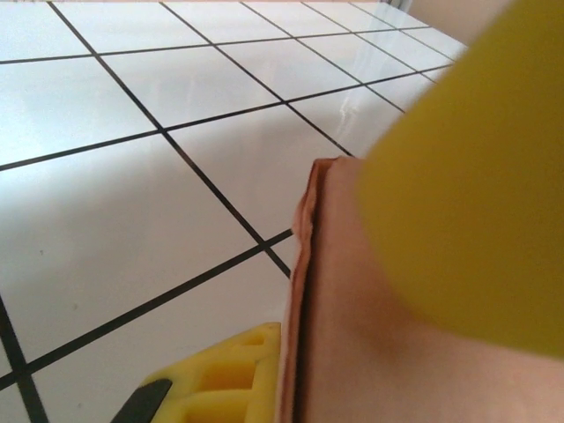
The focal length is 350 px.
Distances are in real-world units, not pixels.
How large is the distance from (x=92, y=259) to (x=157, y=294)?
3.1 cm

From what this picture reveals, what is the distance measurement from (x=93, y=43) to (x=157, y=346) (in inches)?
9.57

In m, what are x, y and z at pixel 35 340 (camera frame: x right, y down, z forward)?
(-0.083, 0.043, 0.116)

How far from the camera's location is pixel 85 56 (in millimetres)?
245

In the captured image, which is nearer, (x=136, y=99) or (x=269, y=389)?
(x=269, y=389)

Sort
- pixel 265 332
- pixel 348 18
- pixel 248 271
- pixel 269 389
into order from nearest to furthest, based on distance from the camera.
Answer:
pixel 269 389
pixel 265 332
pixel 248 271
pixel 348 18

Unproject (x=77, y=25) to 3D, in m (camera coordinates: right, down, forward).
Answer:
(-0.162, -0.151, 0.276)

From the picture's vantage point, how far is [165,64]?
0.866 feet

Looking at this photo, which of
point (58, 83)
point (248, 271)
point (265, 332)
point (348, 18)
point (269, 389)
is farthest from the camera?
point (348, 18)

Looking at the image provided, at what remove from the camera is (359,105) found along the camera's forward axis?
292 mm

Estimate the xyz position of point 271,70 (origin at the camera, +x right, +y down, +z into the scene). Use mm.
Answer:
(-7, -123, 299)

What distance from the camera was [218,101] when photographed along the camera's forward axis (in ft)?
0.804

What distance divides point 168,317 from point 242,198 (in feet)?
0.244

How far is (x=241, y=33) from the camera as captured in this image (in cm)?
33.9

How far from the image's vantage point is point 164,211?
167 mm

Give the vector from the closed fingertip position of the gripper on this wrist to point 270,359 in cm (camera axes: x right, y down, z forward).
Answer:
(-0.3, -0.4, -2.3)

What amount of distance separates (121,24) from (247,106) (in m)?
0.147

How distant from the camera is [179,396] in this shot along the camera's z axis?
5.8cm

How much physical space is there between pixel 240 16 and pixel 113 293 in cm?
34.1

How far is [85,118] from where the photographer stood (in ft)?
0.656

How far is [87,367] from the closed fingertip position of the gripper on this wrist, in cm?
7.1

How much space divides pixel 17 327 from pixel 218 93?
0.622ft

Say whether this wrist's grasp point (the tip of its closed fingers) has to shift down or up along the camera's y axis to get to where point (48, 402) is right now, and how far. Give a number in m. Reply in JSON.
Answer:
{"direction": "down", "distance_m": 0.024}

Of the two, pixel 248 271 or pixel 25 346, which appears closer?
pixel 25 346

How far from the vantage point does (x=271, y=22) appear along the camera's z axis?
1.256 ft

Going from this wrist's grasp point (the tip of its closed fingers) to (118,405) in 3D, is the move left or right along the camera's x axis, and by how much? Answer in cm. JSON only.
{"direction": "left", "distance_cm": 5.3}
